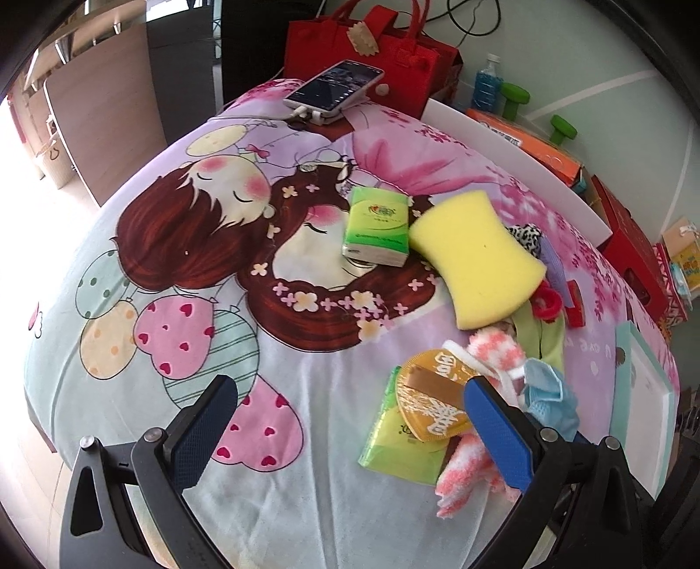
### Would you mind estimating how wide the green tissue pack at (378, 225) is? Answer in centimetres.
Looks like 4.7 centimetres.

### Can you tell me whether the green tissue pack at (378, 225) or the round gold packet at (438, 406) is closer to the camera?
Looks like the round gold packet.

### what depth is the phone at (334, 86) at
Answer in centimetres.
It's 28.6 centimetres away.

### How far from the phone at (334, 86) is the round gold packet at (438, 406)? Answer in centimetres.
Around 39.2 centimetres, point to point.

